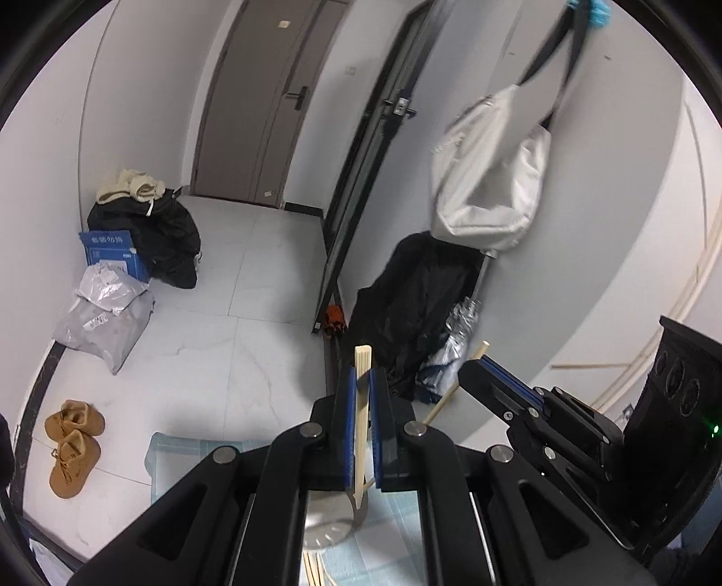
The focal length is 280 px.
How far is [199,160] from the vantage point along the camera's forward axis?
71.28 inches

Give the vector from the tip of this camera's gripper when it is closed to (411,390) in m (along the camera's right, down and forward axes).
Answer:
(0.109, 0.145, 0.444)

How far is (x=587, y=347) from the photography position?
371 millimetres

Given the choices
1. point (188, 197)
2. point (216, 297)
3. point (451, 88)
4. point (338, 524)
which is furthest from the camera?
point (188, 197)

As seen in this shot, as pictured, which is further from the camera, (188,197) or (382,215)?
(188,197)

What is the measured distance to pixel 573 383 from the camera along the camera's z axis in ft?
1.45

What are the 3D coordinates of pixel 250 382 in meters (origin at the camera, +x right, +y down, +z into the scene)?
(-0.402, 0.275, 0.937)

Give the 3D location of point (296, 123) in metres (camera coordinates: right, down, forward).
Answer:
(-0.508, -1.460, 1.821)

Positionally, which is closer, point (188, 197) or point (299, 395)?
point (299, 395)

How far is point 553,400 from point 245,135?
7.980 ft

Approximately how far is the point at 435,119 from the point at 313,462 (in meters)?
0.92

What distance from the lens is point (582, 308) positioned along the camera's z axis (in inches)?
12.07

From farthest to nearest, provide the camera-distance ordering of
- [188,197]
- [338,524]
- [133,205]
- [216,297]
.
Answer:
[188,197]
[216,297]
[133,205]
[338,524]

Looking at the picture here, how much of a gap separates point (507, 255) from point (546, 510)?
0.50m

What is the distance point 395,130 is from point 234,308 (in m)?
1.00

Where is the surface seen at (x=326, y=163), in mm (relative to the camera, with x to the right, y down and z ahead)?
(-282, -1207, 2101)

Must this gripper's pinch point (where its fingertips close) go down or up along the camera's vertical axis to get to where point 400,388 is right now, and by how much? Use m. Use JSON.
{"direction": "down", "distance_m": 0.136}

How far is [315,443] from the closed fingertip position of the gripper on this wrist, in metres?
0.06

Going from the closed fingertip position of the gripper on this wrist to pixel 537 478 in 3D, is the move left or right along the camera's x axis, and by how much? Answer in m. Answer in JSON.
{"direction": "right", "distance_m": 0.046}

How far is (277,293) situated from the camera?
4.522 feet

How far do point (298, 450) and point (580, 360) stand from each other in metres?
0.55

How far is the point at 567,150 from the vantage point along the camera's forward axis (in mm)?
316

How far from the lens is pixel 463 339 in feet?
1.65

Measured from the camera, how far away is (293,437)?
0.08 m

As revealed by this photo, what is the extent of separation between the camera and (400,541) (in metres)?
0.32

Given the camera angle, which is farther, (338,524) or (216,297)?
(216,297)

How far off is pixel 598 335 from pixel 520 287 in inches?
6.89
